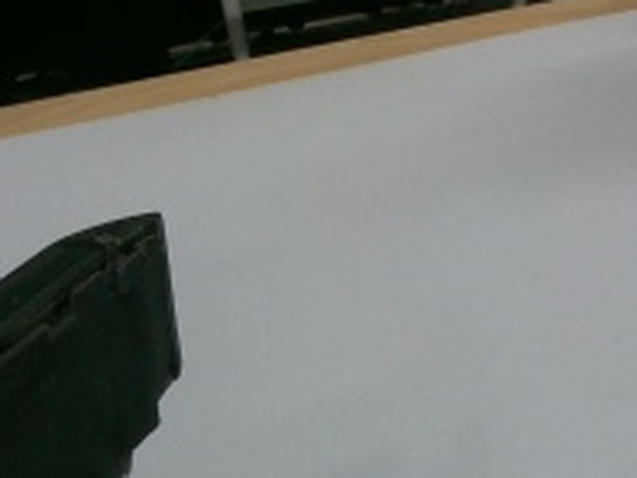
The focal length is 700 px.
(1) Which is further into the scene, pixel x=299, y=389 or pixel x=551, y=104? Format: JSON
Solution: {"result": "pixel x=551, y=104"}
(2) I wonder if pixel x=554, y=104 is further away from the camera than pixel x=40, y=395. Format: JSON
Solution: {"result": true}
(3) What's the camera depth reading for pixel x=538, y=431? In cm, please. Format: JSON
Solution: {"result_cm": 20.1}
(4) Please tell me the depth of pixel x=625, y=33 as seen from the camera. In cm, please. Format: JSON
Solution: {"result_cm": 43.4}
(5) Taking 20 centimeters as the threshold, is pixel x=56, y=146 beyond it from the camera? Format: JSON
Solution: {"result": true}
